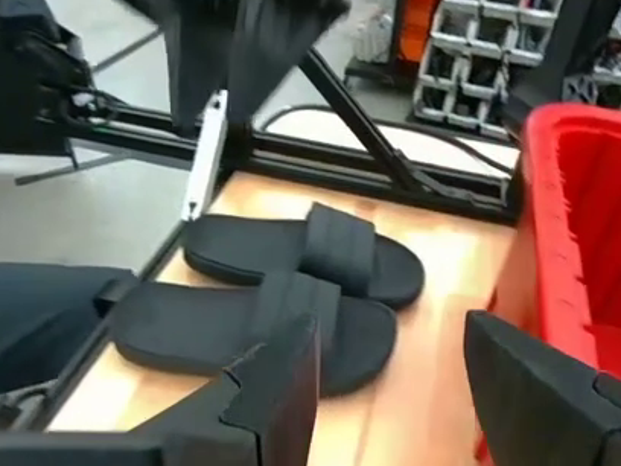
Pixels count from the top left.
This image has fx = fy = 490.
(1) Is the spot at pixel (96,395) nearer the camera than the spot at pixel (618,96), or is it the reverse?
Solution: The spot at pixel (96,395)
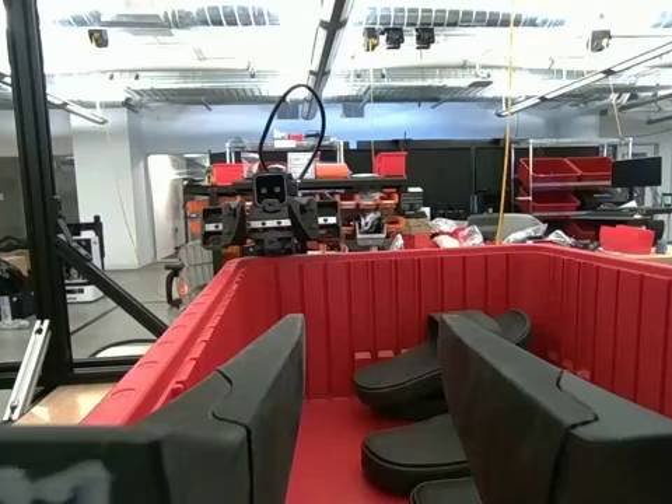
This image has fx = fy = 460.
(2) Is the spot at pixel (636,396) nearer the camera than the spot at pixel (616,230), or is it the reverse?
Solution: The spot at pixel (636,396)
